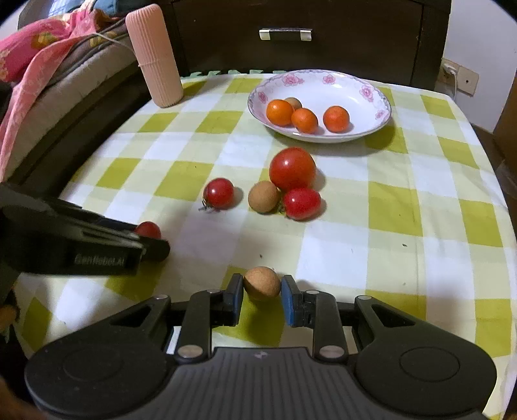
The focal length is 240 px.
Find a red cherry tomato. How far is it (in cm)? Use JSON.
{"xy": [302, 203], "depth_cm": 20.2}
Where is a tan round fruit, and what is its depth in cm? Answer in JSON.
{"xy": [261, 283], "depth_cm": 13.9}
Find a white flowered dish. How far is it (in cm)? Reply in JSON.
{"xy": [372, 97], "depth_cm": 27.7}
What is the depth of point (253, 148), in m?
0.277
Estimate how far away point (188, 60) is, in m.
0.419
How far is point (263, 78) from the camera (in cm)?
38.0
